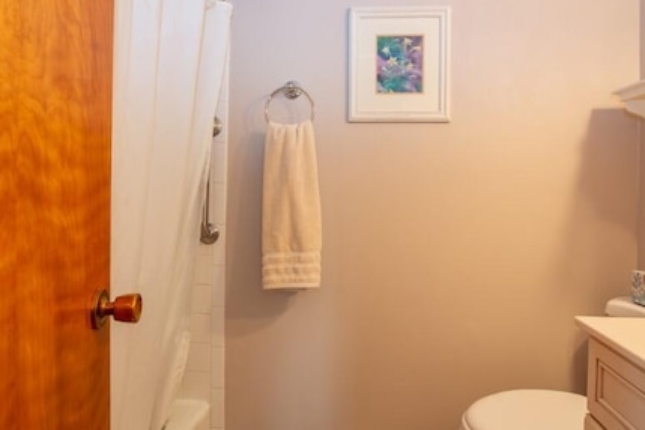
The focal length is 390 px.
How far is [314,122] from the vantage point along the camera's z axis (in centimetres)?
151

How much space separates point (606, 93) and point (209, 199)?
155cm

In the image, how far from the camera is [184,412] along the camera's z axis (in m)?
1.50

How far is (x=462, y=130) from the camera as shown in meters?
1.45

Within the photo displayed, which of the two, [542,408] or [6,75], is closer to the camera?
[6,75]

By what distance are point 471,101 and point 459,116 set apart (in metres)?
0.07

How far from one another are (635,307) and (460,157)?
2.38ft

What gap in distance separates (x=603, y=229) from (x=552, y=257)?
8.6 inches

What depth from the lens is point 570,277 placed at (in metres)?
1.45

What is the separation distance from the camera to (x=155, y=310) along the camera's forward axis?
1118 millimetres

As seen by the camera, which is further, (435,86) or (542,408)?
(435,86)

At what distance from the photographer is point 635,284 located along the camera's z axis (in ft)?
4.04

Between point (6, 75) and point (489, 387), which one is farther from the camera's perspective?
point (489, 387)

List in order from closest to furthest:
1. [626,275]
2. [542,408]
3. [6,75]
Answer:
[6,75] < [542,408] < [626,275]

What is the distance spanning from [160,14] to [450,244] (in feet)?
3.97

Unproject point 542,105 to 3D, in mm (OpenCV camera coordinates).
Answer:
(832, -414, 1409)

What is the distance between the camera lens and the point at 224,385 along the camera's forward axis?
1.61 meters

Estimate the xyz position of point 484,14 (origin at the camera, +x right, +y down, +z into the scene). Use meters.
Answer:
(0.62, -0.76, 1.40)

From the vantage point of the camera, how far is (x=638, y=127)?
1.38 meters

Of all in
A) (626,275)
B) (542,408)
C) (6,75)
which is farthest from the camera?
(626,275)

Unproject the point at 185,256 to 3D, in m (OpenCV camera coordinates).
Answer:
(-0.42, 0.12, 1.27)

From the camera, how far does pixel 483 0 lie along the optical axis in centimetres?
139

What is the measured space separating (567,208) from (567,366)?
59cm
